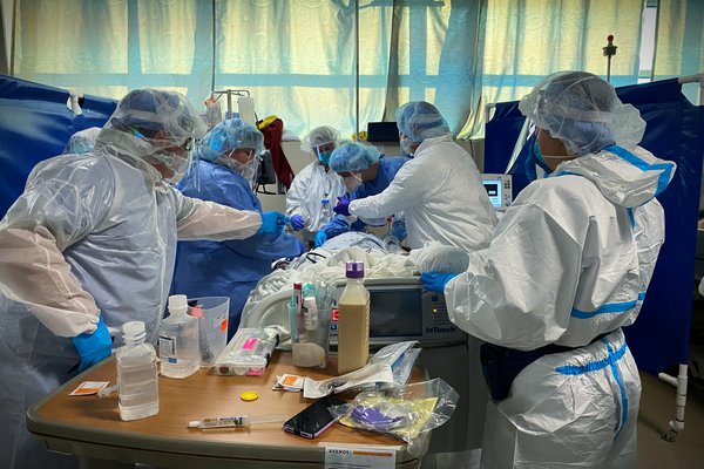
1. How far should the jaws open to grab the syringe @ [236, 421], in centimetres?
2.0 cm
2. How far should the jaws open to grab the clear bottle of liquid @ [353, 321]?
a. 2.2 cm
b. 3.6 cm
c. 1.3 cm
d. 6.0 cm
d
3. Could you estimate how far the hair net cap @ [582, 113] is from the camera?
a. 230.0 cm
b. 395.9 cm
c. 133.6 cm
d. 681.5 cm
c
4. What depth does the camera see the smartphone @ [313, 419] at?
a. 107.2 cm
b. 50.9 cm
a
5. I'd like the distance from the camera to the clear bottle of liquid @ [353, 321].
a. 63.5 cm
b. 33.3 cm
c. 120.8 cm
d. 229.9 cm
c
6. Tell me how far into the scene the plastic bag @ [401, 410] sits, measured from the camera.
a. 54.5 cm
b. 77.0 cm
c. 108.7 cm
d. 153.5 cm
c
